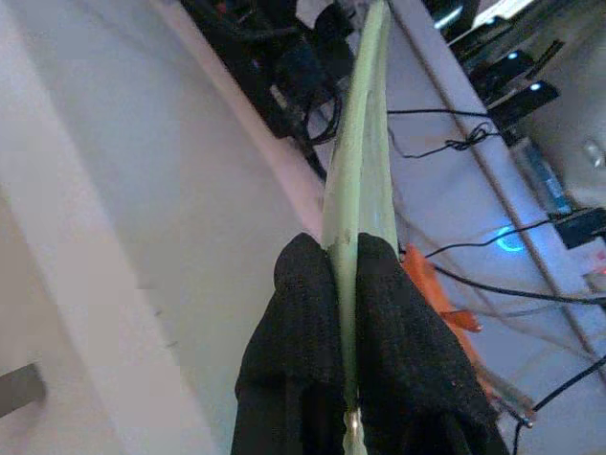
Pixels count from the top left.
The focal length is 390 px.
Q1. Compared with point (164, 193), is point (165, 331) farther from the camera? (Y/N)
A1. N.

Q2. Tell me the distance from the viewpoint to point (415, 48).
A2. The depth is 58.5 cm.

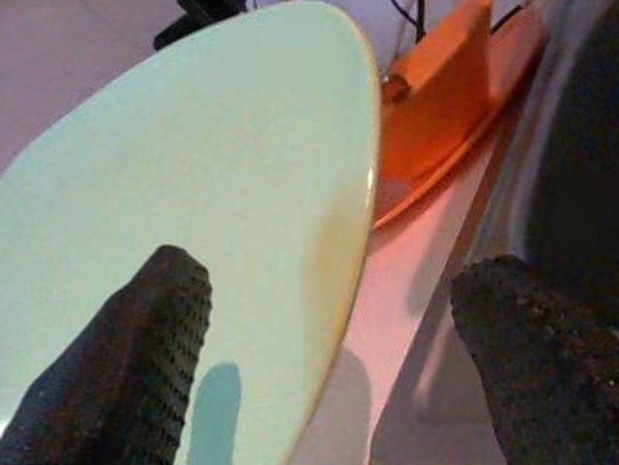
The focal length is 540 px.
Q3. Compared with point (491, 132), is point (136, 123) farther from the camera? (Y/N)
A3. N.

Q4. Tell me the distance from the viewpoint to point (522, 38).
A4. The depth is 37.5 cm.

